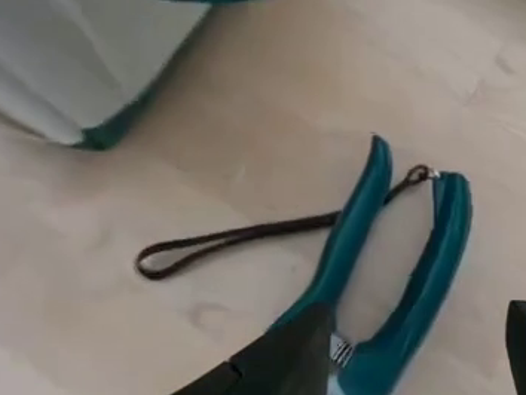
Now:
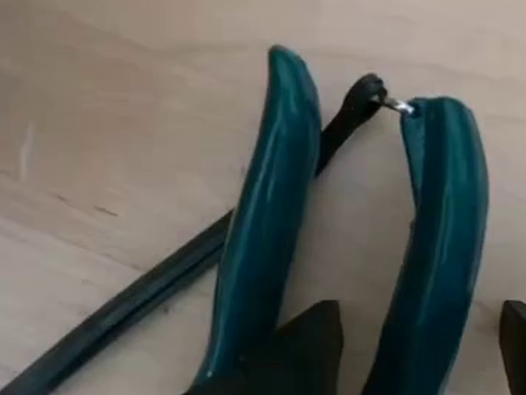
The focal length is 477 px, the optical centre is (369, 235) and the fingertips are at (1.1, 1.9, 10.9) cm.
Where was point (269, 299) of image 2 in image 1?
[351, 258]
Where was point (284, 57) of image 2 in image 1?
[380, 140]
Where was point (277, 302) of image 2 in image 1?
[352, 262]
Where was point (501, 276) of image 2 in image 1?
[475, 287]
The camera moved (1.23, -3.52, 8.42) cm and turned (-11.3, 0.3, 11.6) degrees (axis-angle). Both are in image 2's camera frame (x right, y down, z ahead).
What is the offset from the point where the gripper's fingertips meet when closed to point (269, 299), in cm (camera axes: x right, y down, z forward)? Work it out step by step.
In image 1: (351, 258)
Lens distortion: small
With the camera's turn undone = (351, 258) rotated by (11.3, -0.3, -11.6) degrees = (344, 167)
Shift in y = 167 - 299 = -132 px
Pixels from centre = 167 - 235 = -68 px
Depth = (focal length * move down - pixels from centre * move ahead) / shift = (477 * (-3.52) - (-68) * 8.42) / (-132) = (-1679.04 - (-572.56)) / (-132) = -1106.48 / (-132) = 8.4 cm
Right of the camera = (x - centre x) * depth / focal length = (269 - 369) * 8.4 / 477 = -1.8 cm
Down from the camera = (y - centre y) * depth / focal length = (299 - 235) * 8.4 / 477 = 1.1 cm
From the fingertips = (right, down, depth) - fingertips = (-1.8, 1.1, 8.4) - (1.1, 1.9, 10.9) = (-2.9, -0.8, -2.5) cm
Is that point where the fingertips would close? maybe
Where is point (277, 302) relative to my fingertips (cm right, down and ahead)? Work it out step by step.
In image 1: (352, 262)
Lens distortion: small
With the camera's turn undone = (352, 262) rotated by (11.3, -0.3, -11.6) degrees = (346, 171)
Shift in y = 171 - 302 = -131 px
Pixels from centre = 171 - 235 = -64 px
Depth = (focal length * move down - pixels from centre * move ahead) / shift = (477 * (-3.52) - (-64) * 8.42) / (-131) = (-1679.04 - (-538.88)) / (-131) = -1140.16 / (-131) = 8.7 cm
Right of the camera = (x - centre x) * depth / focal length = (277 - 369) * 8.7 / 477 = -1.7 cm
Down from the camera = (y - centre y) * depth / focal length = (302 - 235) * 8.7 / 477 = 1.2 cm
From the fingertips = (right, down, depth) - fingertips = (-1.7, 1.2, 8.7) - (1.1, 1.9, 10.9) = (-2.8, -0.7, -2.2) cm
Is that point where the fingertips would close? maybe
